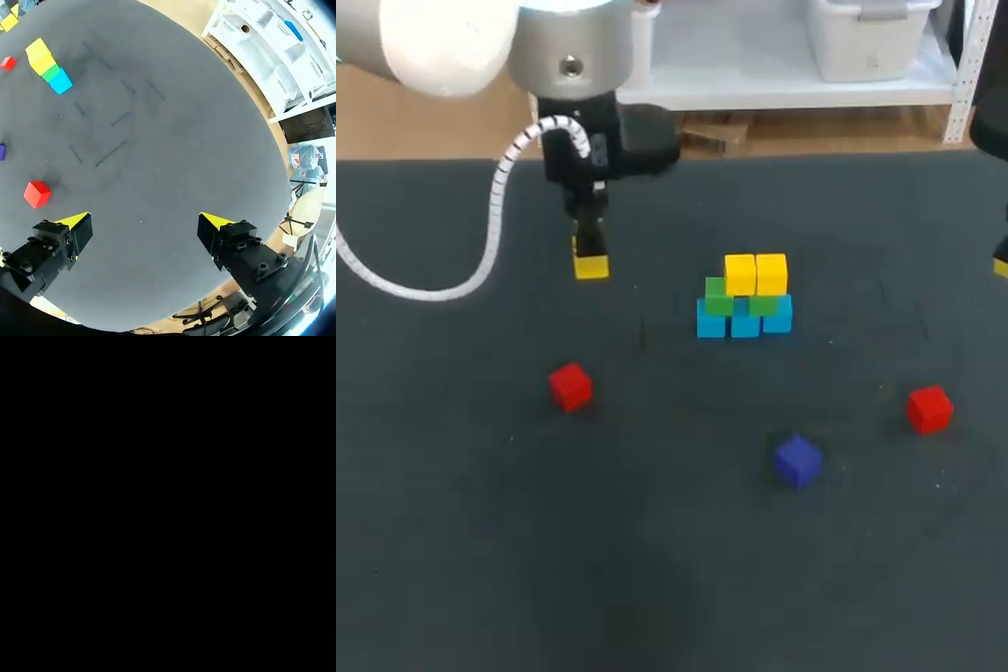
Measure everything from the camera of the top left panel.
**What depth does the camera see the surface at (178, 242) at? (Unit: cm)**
22.4

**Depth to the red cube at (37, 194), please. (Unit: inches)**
5.7

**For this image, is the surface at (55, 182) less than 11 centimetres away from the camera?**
no

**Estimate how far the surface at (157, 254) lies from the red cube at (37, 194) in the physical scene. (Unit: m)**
0.210

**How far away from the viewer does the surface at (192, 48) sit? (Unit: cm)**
22.8

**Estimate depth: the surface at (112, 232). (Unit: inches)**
7.9

